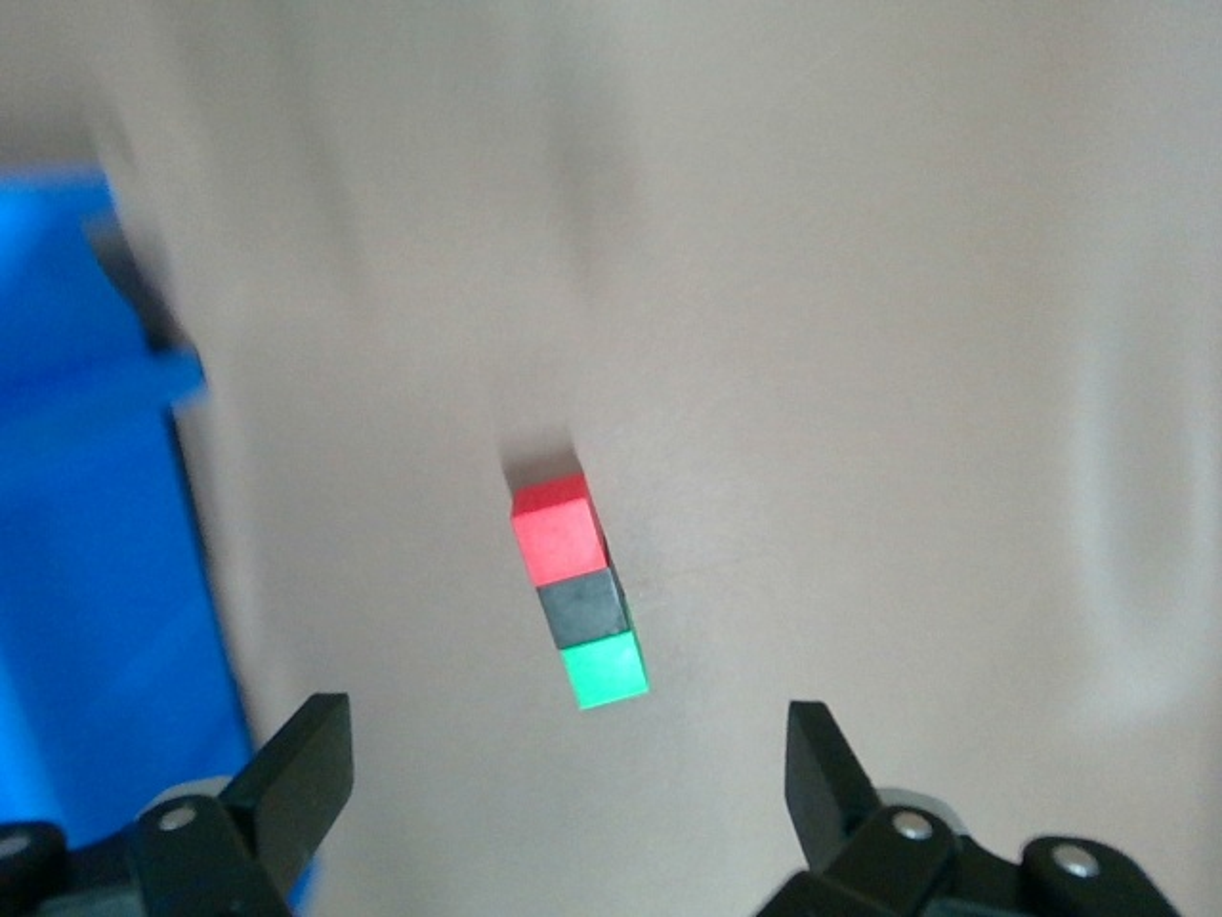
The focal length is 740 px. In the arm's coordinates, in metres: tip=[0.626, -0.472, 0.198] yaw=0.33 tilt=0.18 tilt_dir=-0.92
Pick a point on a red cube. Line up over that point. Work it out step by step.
Red cube: pixel (556, 530)
Spot straight below the gripper: (570, 510)
Offset right in the image ≈ -0.006 m
Offset up in the image ≈ -0.009 m
Image right, in the arm's axes = (cos(yaw), sin(yaw)) = (cos(0.33), sin(0.33)) = (0.946, 0.324)
Image up, in the arm's axes = (-sin(yaw), cos(yaw)) = (-0.324, 0.946)
Move = offset right × image right + offset up × image up = -0.006 × (0.946, 0.324) + (-0.009) × (-0.324, 0.946) = (-0.003, -0.010) m
New position = tip + move = (0.626, -0.472) + (-0.003, -0.010) = (0.623, -0.482) m
Length of the move = √((-0.003)² + (-0.010)²) = 0.010 m
Lined up before the move (within 0.02 m)? 0.010 < 0.02, so yes
